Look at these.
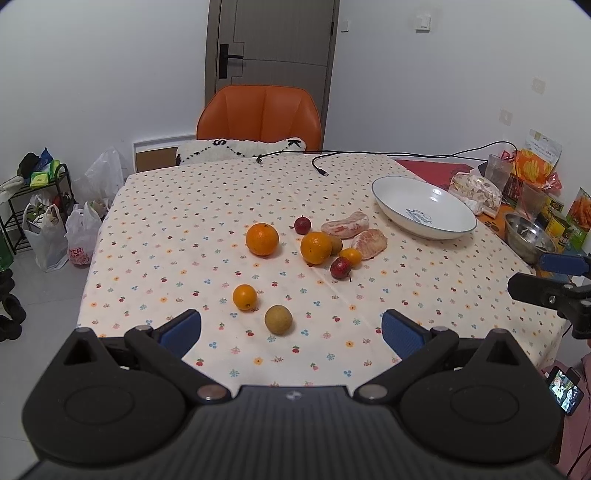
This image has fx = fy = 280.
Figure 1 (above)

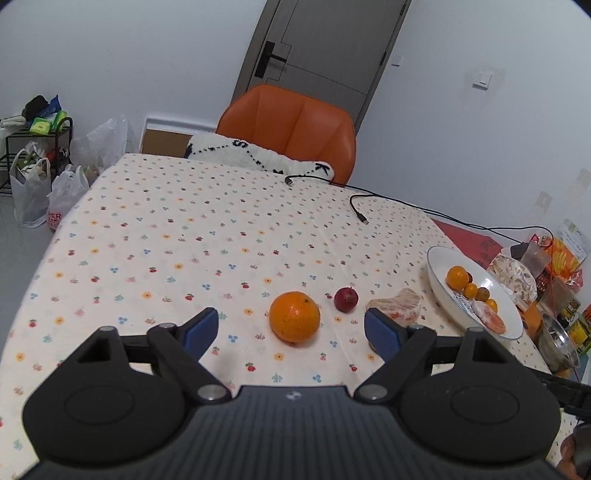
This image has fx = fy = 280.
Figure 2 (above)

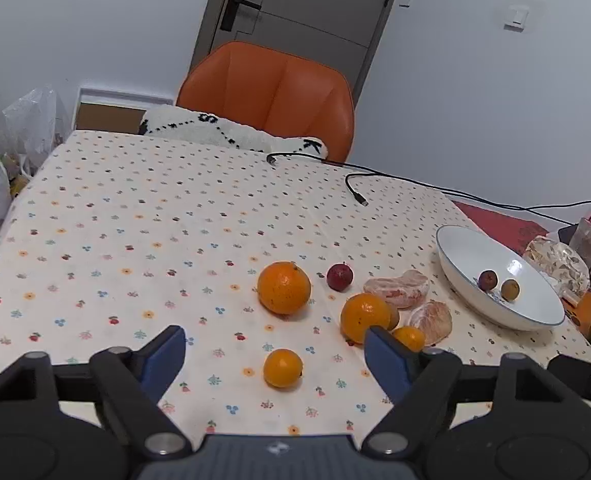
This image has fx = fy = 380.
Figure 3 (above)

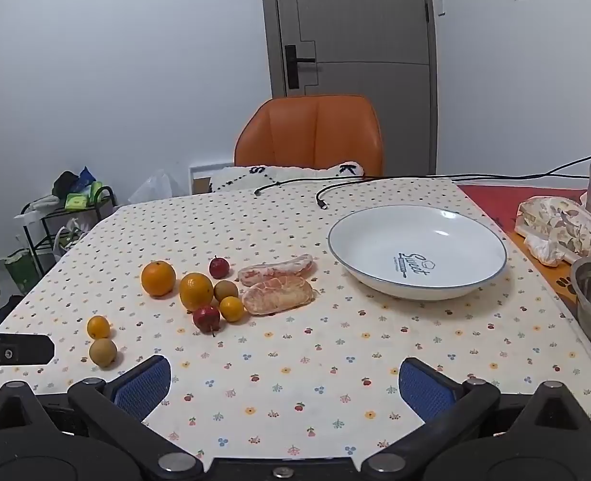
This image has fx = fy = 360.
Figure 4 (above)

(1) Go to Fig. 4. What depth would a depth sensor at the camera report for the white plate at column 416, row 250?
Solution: Roughly 43.3 cm from the viewpoint.
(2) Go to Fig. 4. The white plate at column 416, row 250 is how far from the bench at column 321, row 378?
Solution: Roughly 23.2 cm.
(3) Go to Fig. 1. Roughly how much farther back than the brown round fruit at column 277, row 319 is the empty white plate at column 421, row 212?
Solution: I'd say 23.7 cm.
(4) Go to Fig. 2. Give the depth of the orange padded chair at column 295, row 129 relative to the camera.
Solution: Depth: 91.4 cm.
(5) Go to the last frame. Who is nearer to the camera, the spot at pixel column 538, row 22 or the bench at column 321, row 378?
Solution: It's the bench at column 321, row 378.
